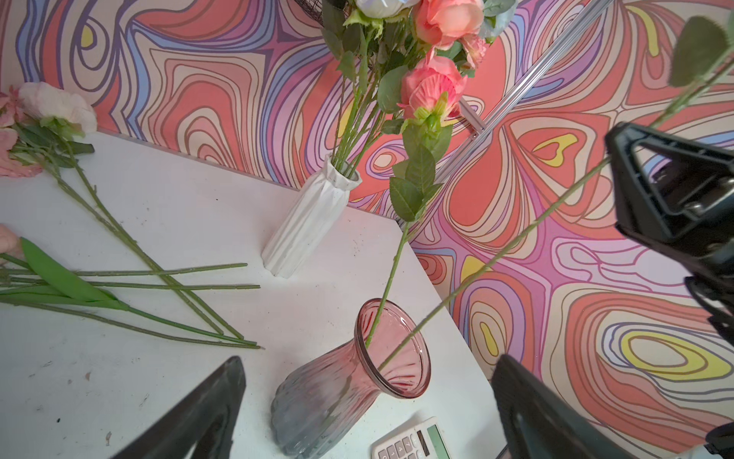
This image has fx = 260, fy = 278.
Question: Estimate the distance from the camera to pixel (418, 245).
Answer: around 103.7 cm

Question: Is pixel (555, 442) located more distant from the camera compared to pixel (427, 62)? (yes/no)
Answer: no

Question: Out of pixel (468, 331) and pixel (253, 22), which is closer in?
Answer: pixel (253, 22)

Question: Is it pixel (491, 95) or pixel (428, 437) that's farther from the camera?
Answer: pixel (491, 95)

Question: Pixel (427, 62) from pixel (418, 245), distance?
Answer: around 81.2 cm

